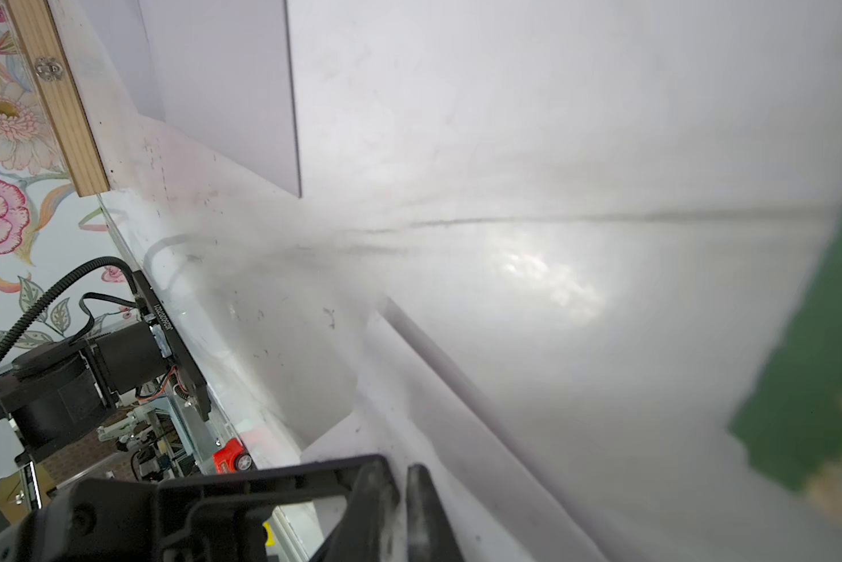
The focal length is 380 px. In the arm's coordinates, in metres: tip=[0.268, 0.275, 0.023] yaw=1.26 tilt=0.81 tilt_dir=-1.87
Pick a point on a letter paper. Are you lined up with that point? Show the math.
Letter paper: at (473, 466)
Where the gripper would land, going straight down: (436, 451)
Gap right in the image: about 0.011 m
Gap up in the image: about 0.005 m, after correcting for the viewing angle (in raw pixels, the point is below the landing spot)
Image right, in the arm's axes = (cos(yaw), sin(yaw)) = (cos(1.26), sin(1.26)) = (0.306, 0.952)
Image up, in the arm's axes = (-sin(yaw), cos(yaw)) = (-0.952, 0.306)
Move = gap right * image right + gap up * image up = 0.011 * (0.306, 0.952) + 0.005 * (-0.952, 0.306) = (-0.001, 0.012) m
New position = tip + move = (0.268, 0.275) + (-0.001, 0.012) = (0.267, 0.287) m
Length of the move = sqrt((-0.001)^2 + 0.012^2) = 0.012 m
Lined up (within 0.02 m)? 0.012 < 0.02, so yes
